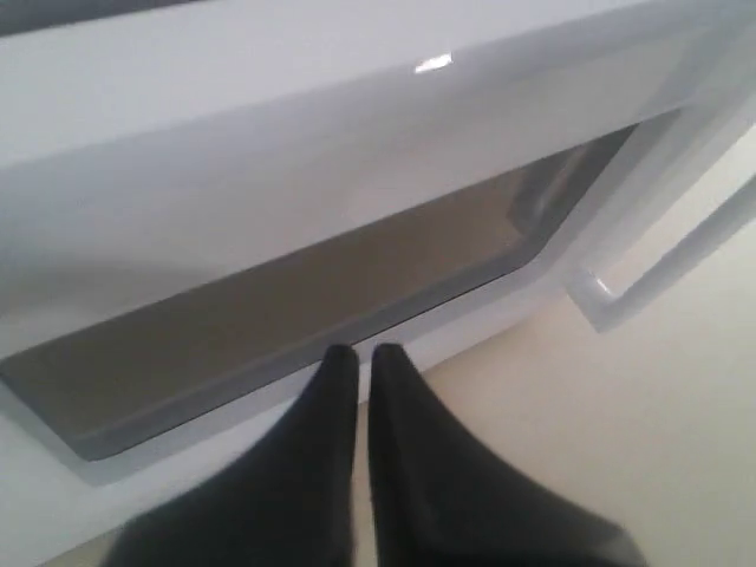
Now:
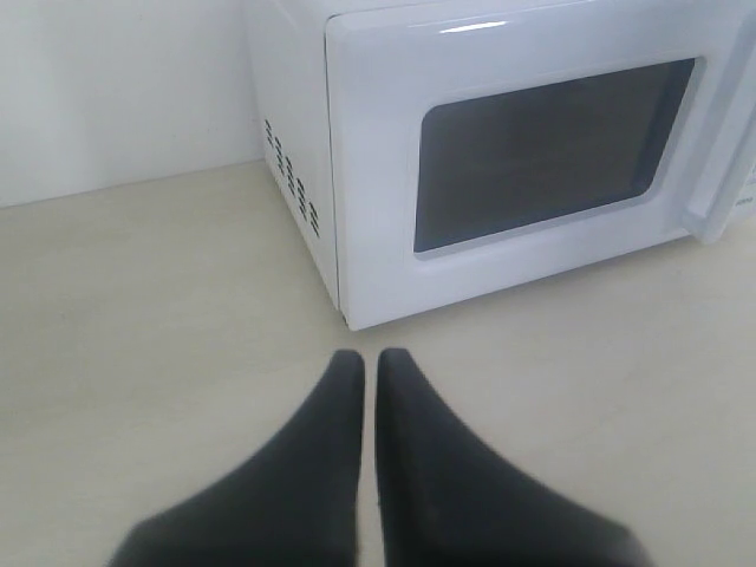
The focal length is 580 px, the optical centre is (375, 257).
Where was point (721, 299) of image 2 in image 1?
[582, 379]
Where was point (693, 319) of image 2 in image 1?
[550, 428]
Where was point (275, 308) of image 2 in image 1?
out of view
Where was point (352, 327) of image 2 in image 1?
out of view
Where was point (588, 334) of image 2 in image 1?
hidden
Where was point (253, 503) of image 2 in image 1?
on the gripper
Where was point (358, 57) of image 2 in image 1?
out of view
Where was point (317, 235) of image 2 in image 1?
out of view
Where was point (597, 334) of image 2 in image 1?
hidden
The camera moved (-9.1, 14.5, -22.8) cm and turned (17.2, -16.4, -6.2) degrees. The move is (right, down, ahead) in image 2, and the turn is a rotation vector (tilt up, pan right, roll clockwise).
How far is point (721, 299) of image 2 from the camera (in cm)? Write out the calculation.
In image 1: (582, 379)
Lens distortion: small
Without the rotation = (582, 379) rotated by (-17.2, 16.4, 6.2) degrees = (815, 664)
Parallax in y = 664 - 299 = 365 px
Pixels from centre = 664 - 257 = 407 px
Depth = (focal length · move down - pixels from centre · move ahead) / parallax = (580 · 14.5 - 407 · (-22.8)) / 365 = (8410 - (-9279.6)) / 365 = 17689.6 / 365 = 48.5 cm
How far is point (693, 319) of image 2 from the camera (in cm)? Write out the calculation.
In image 1: (550, 428)
Lens distortion: small
Without the rotation = (550, 428) rotated by (-17.2, 16.4, 6.2) degrees = (769, 728)
Parallax in y = 728 - 319 = 409 px
Pixels from centre = 728 - 257 = 471 px
Depth = (focal length · move down - pixels from centre · move ahead) / parallax = (580 · 14.5 - 471 · (-22.8)) / 409 = (8410 - (-10738.8)) / 409 = 19148.8 / 409 = 46.8 cm
